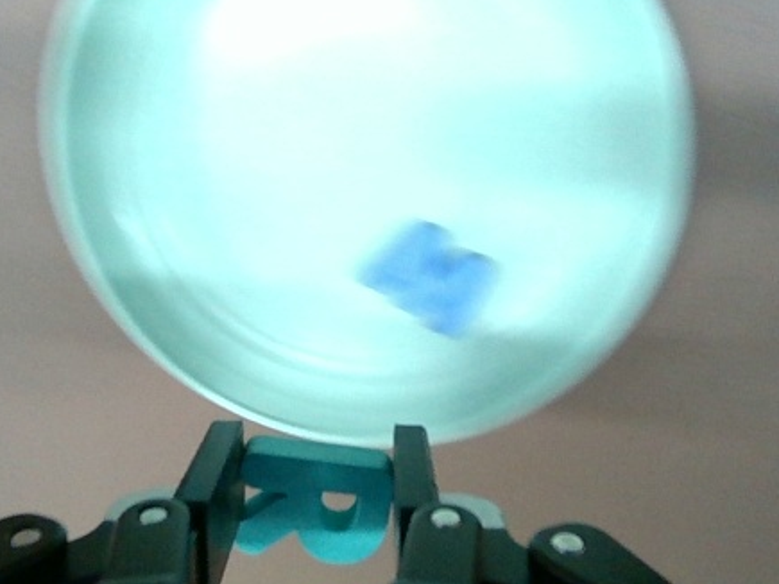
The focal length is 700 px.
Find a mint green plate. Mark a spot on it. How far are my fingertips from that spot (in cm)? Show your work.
Where the fingertips would meet: pixel (316, 483), depth: about 16.4 cm
Mint green plate: pixel (368, 115), depth: about 23.4 cm
Ahead = object depth - fingertip depth = 23.4 - 16.4 = 7.0 cm
Right of the fingertips: about 1.3 cm
Down from the fingertips: about -9.8 cm
Distance = sqrt(ahead^2 + right^2 + down^2) = sqrt(7.0^2 + 1.3^2 + (-9.8)^2) = 12.1 cm
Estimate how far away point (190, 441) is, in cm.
28.9
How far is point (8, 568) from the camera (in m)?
0.101
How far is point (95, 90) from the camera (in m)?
0.233
